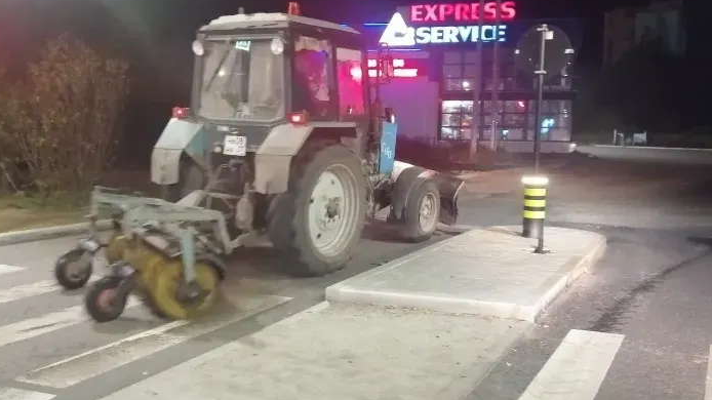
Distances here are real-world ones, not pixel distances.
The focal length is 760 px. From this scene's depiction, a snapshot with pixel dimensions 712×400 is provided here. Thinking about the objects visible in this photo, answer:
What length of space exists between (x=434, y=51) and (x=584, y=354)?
3998cm

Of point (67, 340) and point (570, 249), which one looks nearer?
point (67, 340)

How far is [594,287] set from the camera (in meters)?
8.84

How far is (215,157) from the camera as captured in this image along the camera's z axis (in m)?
9.38

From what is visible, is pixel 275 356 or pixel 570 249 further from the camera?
pixel 570 249

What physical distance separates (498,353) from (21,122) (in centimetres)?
1096

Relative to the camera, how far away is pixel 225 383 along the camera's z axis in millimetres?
5456

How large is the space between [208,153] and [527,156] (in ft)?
94.0

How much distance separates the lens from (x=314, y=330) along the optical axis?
22.1 feet

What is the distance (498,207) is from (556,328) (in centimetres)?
976

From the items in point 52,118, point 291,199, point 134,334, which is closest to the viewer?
point 134,334

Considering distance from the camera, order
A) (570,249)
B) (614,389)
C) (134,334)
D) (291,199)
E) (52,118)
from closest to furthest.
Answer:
1. (614,389)
2. (134,334)
3. (291,199)
4. (570,249)
5. (52,118)

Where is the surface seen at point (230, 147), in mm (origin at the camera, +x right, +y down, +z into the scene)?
(-1492, -628, 8970)

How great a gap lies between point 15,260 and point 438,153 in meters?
22.6

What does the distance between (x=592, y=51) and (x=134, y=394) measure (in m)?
65.0

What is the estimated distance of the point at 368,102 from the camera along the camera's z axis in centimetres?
1011

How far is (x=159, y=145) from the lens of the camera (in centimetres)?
915

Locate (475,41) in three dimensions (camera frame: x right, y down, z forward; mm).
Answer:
(6251, -8291, 39342)

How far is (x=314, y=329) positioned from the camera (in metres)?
6.77

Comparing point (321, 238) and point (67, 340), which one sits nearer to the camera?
point (67, 340)

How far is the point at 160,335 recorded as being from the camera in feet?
21.6

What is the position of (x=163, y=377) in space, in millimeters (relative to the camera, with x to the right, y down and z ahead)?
(-1403, 1297, 5537)

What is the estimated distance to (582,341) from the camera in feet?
22.0
